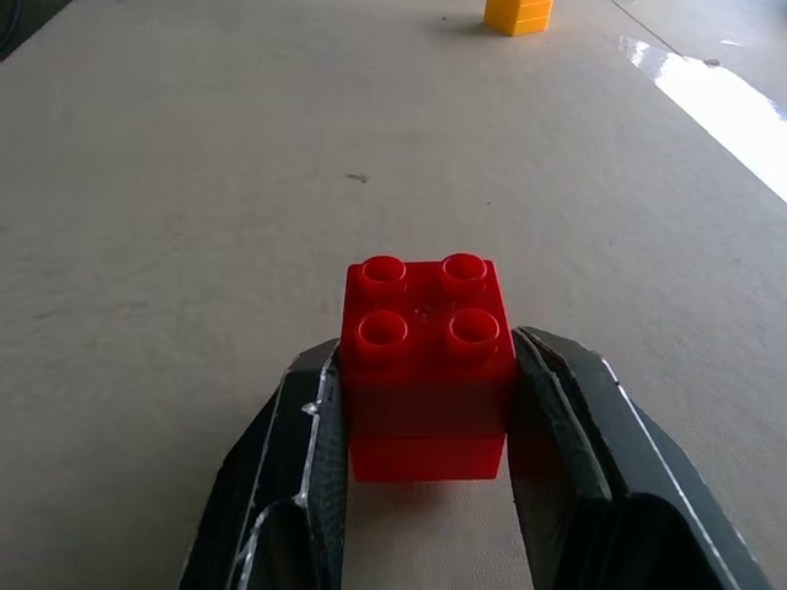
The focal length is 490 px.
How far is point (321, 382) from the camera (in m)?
0.073
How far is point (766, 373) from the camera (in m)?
0.135
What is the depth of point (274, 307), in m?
0.146
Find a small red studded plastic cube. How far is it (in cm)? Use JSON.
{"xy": [426, 363], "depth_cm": 8.2}
